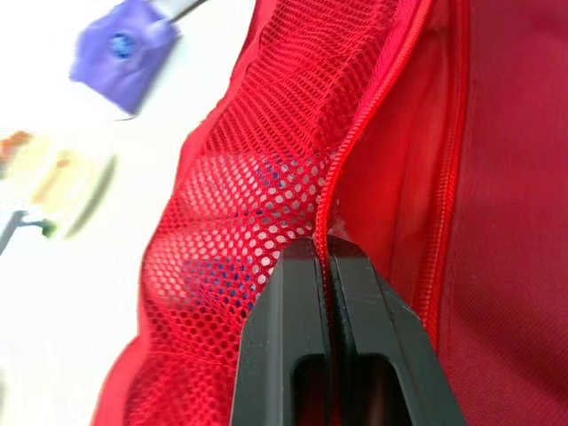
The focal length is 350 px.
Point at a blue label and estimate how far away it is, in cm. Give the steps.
Location: (122, 42)
Opposite edges: (123, 32), (123, 59)
Size in the image = 59 - 32 = 27 px
Physical size ≈ 2.8 cm
Distance from the camera = focal length * physical size / size in the image = 350 * 2.8 / 27 = 36.3 cm
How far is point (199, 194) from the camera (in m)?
0.135
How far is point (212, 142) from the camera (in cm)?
14.8
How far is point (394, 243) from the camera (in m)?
0.111
